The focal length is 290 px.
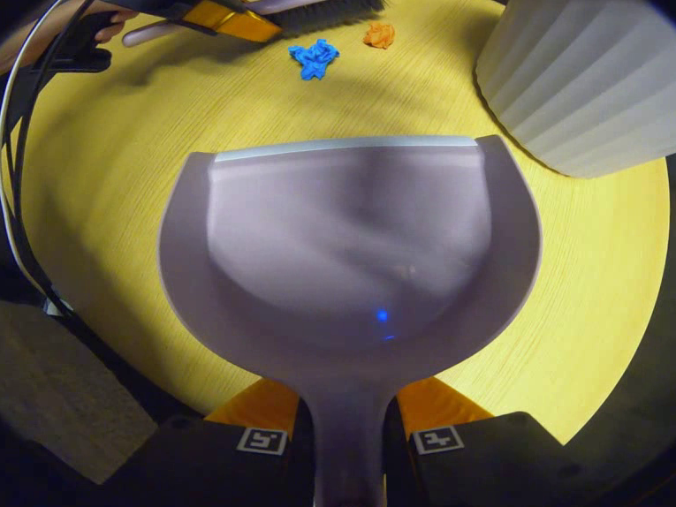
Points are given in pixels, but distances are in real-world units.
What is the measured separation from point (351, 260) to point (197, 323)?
96mm

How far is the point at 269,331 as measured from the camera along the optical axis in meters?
0.15

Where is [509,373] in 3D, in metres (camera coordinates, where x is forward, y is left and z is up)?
(0.183, -0.139, -0.115)

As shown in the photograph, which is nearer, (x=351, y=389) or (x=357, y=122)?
(x=351, y=389)

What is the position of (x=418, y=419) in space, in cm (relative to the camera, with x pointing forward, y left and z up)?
(8.0, -2.7, -6.6)

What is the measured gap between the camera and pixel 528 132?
171mm

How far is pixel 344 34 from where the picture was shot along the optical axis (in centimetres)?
21.3

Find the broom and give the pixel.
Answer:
(317, 4)

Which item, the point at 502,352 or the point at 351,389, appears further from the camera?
the point at 502,352

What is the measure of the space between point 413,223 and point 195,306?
0.445ft

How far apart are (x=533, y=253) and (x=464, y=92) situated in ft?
0.64

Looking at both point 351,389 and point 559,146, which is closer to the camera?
point 351,389

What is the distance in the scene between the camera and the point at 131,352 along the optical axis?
0.20 metres

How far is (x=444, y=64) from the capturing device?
0.681ft

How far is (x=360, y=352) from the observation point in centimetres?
14.5

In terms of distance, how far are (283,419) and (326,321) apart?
3.16 inches

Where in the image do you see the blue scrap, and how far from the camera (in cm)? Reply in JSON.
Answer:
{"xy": [314, 58], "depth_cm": 20.1}

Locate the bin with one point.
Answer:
(602, 79)

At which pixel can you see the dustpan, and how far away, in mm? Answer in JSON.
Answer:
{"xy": [349, 247], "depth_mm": 169}

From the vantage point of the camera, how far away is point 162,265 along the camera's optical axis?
0.425 feet

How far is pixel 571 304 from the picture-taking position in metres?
0.18
